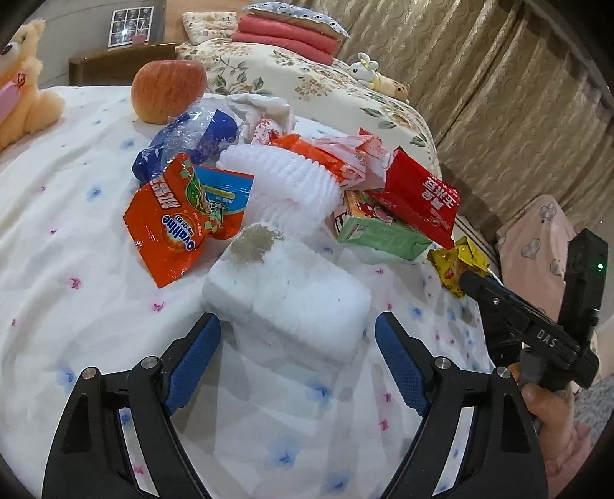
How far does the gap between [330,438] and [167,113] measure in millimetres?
312

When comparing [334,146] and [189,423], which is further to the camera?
[334,146]

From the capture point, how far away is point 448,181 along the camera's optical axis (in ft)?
5.356

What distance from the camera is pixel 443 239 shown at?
156mm

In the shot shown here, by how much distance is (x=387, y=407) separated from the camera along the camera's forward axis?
0.113 metres

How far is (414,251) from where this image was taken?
194mm

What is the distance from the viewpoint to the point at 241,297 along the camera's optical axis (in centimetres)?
9.5

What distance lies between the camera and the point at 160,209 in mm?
113

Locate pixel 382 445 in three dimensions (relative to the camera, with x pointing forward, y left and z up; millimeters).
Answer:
(97, -51, -112)

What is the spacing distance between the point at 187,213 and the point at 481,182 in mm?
2174

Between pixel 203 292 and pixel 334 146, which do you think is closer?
pixel 203 292

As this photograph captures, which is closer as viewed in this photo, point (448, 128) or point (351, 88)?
point (351, 88)

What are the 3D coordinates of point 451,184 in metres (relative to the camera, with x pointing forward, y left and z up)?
(1.626, -1.319, 0.577)

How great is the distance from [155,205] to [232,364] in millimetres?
93

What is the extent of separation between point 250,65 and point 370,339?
1096 millimetres

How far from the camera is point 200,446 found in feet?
0.244

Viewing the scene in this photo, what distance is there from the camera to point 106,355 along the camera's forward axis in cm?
8.1

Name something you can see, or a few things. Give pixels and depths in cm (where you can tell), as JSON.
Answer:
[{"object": "orange Ovaltine packet", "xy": [184, 219], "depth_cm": 12.0}, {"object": "white foam net", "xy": [284, 180]}, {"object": "green carton", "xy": [380, 230], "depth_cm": 17.7}, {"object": "white foam block", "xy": [288, 296], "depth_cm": 10.3}, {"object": "apple", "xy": [167, 90], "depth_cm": 17.3}, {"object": "dotted white bedspread", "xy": [77, 269]}]
